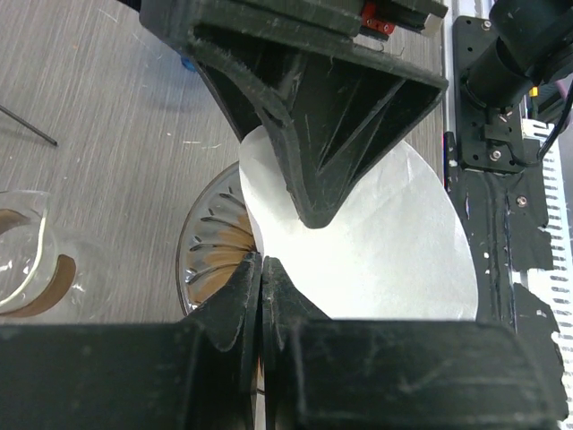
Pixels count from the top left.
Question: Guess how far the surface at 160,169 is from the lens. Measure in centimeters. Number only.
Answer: 37.7

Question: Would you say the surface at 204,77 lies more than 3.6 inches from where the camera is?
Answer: Yep

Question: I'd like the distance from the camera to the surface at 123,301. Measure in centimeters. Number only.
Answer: 33.6

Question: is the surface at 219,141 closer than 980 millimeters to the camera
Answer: Yep

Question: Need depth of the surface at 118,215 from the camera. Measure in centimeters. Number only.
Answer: 35.8

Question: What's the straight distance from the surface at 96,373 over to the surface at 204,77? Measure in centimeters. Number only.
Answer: 14.8

